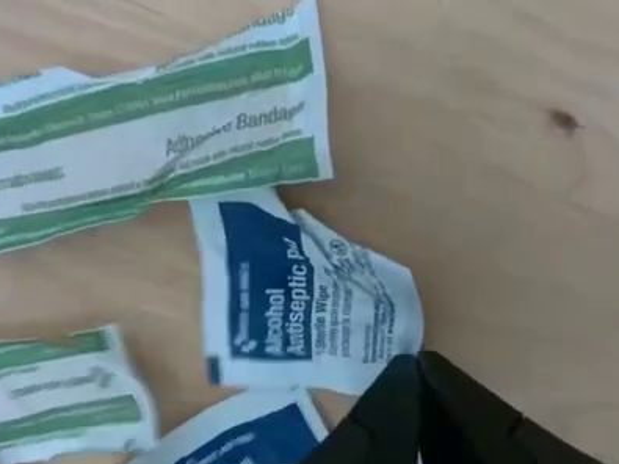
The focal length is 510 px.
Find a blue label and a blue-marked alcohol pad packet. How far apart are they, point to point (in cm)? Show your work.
Blue label: at (270, 265), depth: about 10.5 cm
Blue-marked alcohol pad packet: at (311, 303), depth: about 10.7 cm
Offset across the image: about 1.1 cm
Depth offset = 10.7 - 10.5 = 0.2 cm
Straight-line distance = sqrt(offset across the image^2 + depth offset^2) = sqrt(1.1^2 + 0.2^2) = 1.1 cm
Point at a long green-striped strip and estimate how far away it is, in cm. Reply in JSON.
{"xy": [213, 80], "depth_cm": 9.5}
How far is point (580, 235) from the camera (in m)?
0.100
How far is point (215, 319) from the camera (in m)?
0.111
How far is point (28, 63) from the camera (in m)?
0.098
